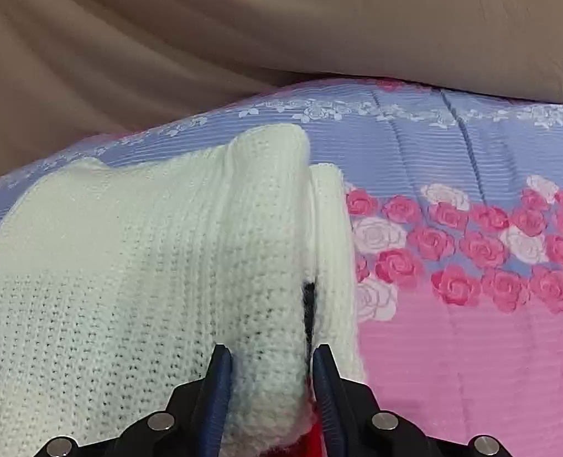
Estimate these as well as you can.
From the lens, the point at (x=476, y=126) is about 31 cm away.
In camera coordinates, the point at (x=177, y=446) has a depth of 7 cm.
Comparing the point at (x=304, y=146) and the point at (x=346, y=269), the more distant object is the point at (x=304, y=146).
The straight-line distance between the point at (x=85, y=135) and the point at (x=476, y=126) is 61 cm.
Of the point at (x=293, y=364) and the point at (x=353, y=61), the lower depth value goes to the point at (x=293, y=364).
